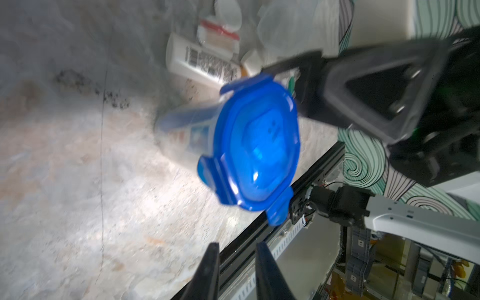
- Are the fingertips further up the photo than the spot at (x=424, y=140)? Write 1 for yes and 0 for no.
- 0
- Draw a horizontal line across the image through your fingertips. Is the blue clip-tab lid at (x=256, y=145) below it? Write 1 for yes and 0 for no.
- 0
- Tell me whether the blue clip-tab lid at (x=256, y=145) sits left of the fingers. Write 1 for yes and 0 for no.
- 0
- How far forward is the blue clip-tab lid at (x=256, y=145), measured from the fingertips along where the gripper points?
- 4 cm
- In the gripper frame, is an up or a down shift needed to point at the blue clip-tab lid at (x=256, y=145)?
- up
